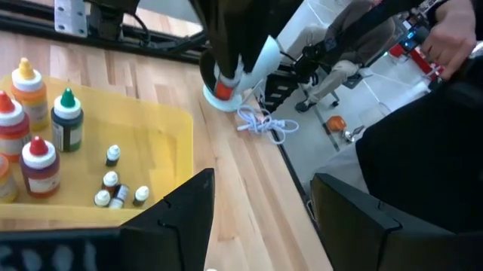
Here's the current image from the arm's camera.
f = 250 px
Would the bottle at (66, 112) survive a crop that discards everything to the right of the gripper?
Answer: Yes
Which thirds line could the bottle at (66, 112) reach without crossing the centre of the frame: right or left?
Answer: Left
